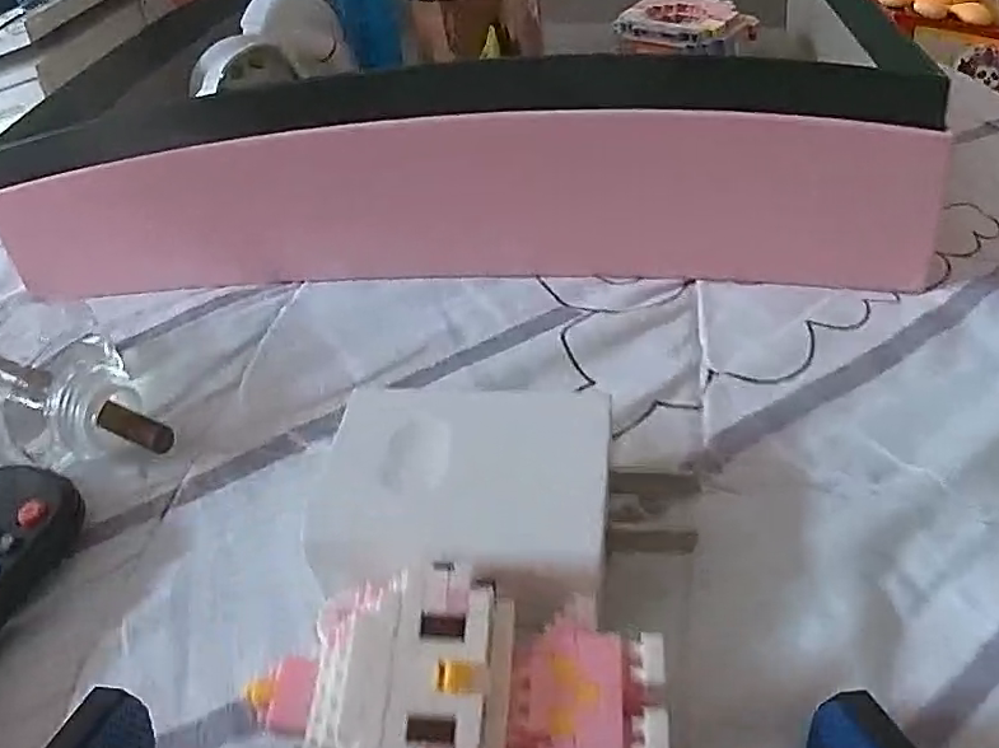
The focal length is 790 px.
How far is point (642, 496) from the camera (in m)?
0.143
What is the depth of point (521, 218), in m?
0.186
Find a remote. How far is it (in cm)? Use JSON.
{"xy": [5, 531], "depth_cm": 14.6}
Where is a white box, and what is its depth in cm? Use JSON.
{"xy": [486, 480], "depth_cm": 12.7}
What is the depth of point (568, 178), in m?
0.175
